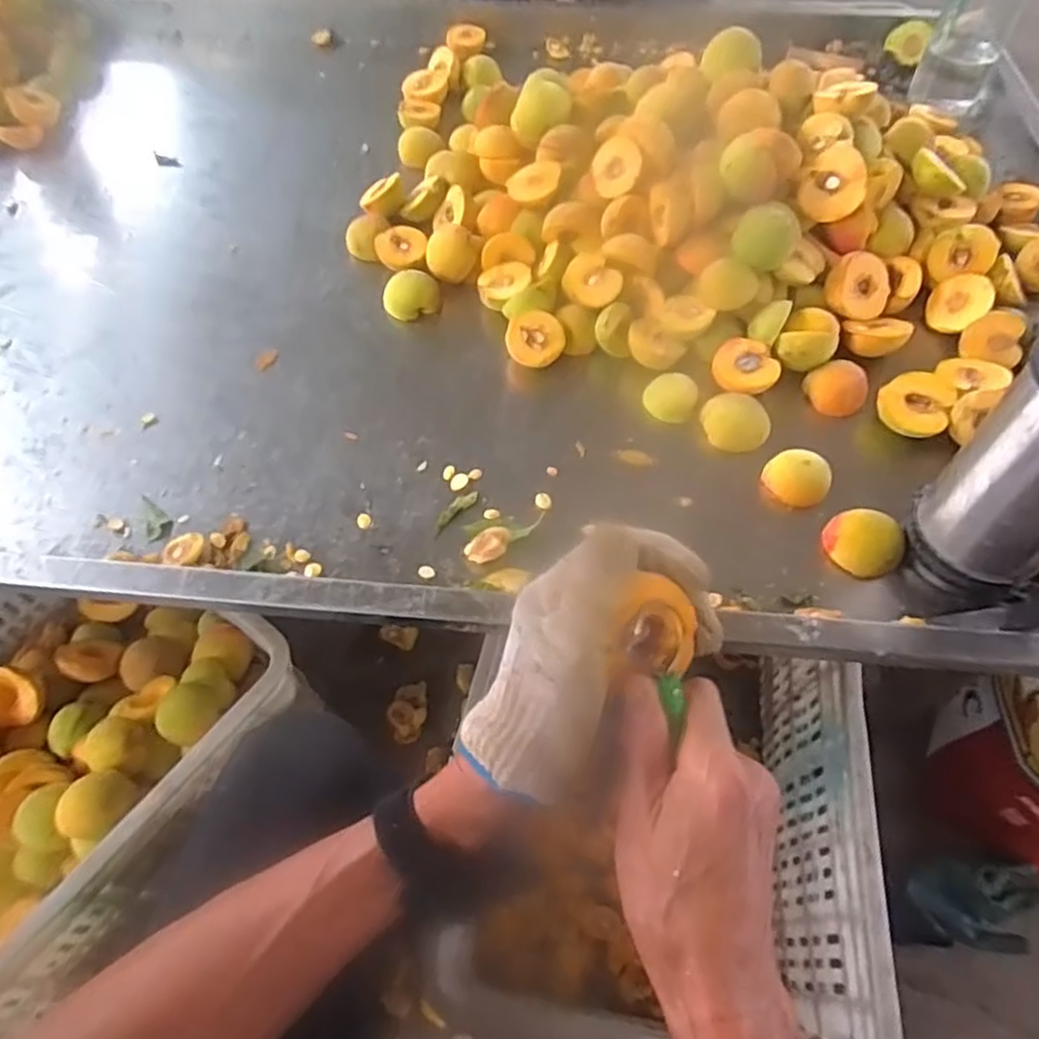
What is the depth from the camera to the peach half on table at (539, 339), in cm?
70.6
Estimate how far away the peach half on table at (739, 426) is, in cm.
64.1
